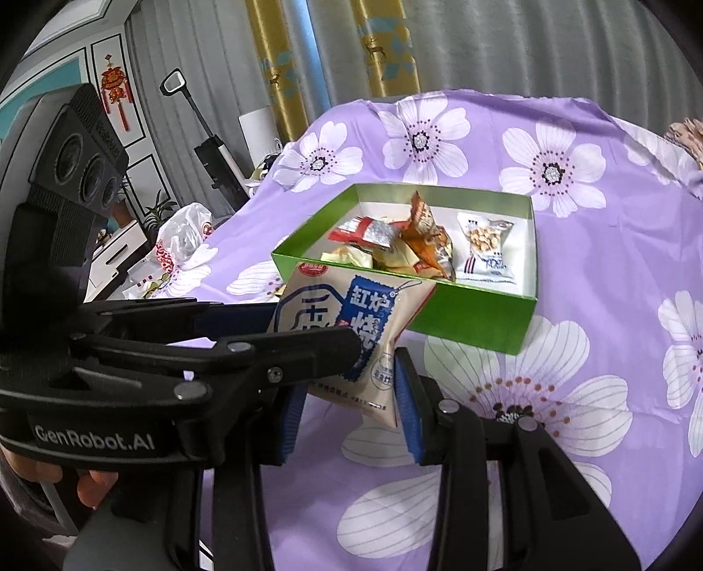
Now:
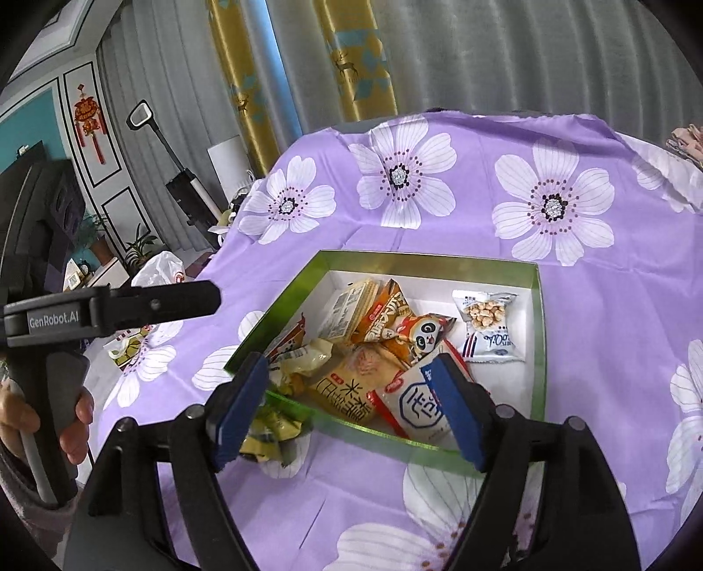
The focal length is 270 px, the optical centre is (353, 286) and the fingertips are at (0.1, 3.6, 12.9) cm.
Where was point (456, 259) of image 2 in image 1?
[463, 190]
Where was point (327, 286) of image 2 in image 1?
[354, 215]
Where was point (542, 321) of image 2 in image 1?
[534, 244]
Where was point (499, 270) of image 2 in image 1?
[498, 201]
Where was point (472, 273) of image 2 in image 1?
[475, 202]
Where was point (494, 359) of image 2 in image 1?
[489, 278]
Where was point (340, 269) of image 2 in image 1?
[369, 201]
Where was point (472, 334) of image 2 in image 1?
[472, 255]
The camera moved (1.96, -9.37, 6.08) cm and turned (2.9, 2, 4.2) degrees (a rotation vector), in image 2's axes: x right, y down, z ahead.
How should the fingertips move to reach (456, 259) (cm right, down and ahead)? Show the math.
Same point in image 1: (463, 190)
Lens distortion: too large to triangulate
Estimated depth ~ 27.6 cm
Right of the camera ~ 11.1 cm
Down from the camera ~ -2.9 cm
From the fingertips = (right, down, depth) - fingertips = (11.1, -2.9, 27.6) - (0.1, 3.6, 12.9) = (11.0, -6.5, 14.7) cm
Would closing now pinch that exact spot? no
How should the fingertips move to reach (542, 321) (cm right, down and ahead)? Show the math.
Same point in image 1: (534, 244)
Lens distortion: too large to triangulate
Estimated depth ~ 18.0 cm
Right of the camera ~ 15.5 cm
Down from the camera ~ 2.9 cm
From the fingertips = (right, down, depth) - fingertips = (15.5, 2.9, 18.0) - (0.1, 3.6, 12.9) = (15.4, -0.7, 5.1) cm
Would closing now pinch that exact spot? no
